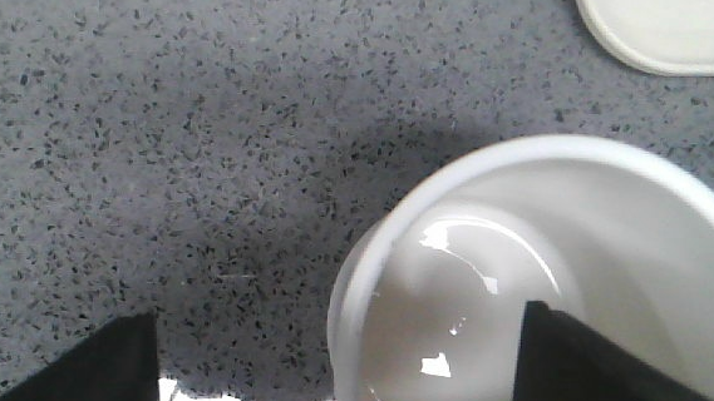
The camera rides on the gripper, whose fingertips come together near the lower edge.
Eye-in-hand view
**Question:** Do the fingers need to come up or go down in the wrist cam's view to aim at the plate @ (x=664, y=1)?
**Answer:** up

**Question:** Is the gripper lined up with the white mug @ (x=463, y=300) to within 3 centimetres? True or false?
**Answer:** false

**Question:** which way to nudge the arm for the plate @ (x=664, y=1), left or right
**Answer:** right

**Question:** Along the direction of approach, how far does the plate @ (x=664, y=1) lie ahead of the tips?
**Answer:** 13 centimetres

**Question:** How far ahead, along the approach direction, is the white mug @ (x=463, y=300) from the gripper fingers?
**Answer:** 9 centimetres

